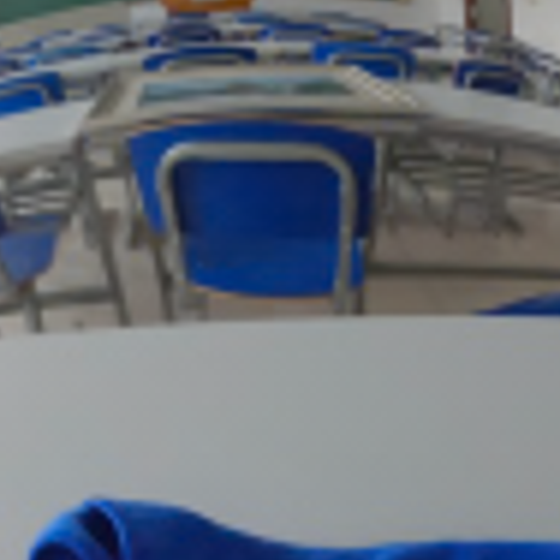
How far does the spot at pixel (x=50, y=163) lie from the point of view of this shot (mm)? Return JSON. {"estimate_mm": 885}
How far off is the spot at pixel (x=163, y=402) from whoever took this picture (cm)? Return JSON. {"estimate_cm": 32.4}
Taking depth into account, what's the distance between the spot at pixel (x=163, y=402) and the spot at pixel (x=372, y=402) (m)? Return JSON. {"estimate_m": 0.136}
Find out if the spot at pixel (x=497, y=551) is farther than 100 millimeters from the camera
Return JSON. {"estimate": true}
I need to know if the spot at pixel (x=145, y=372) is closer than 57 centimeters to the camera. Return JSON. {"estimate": true}
